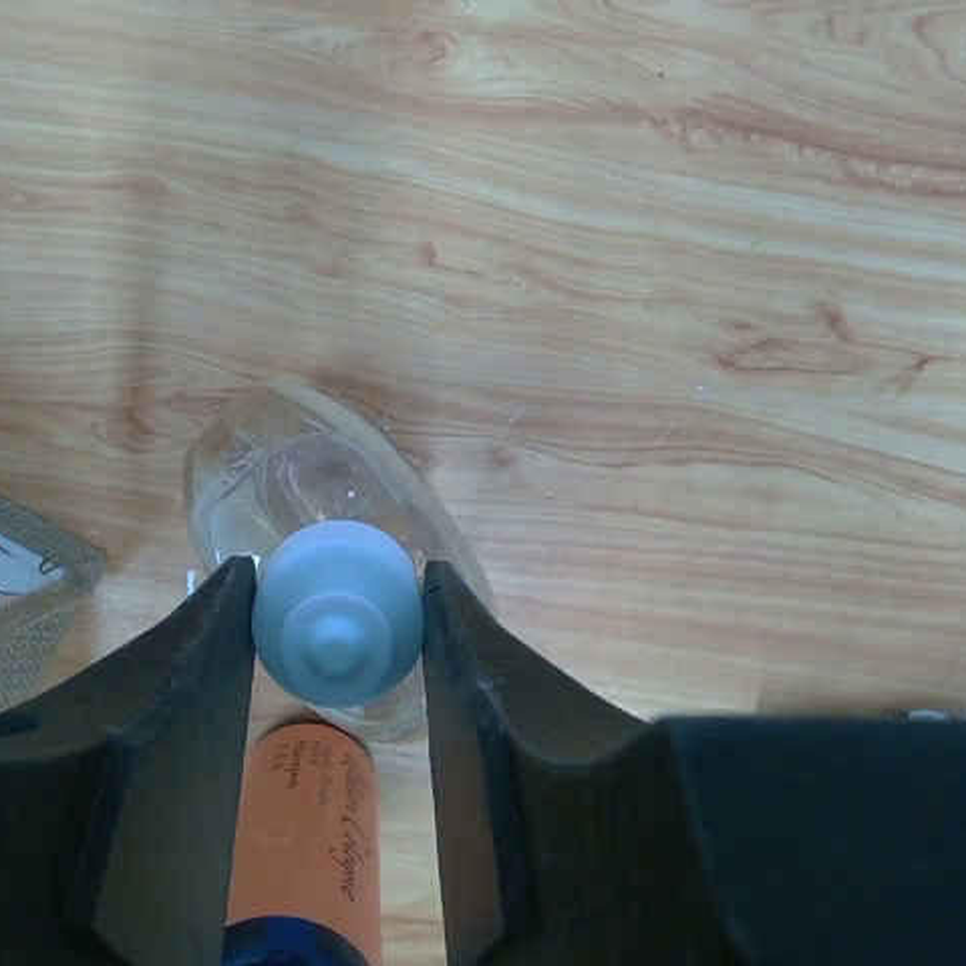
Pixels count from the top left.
What distance lies between the white cap at (337,618) and the tips of the gripper? Give it in cm.
2.4 centimetres, roughly.

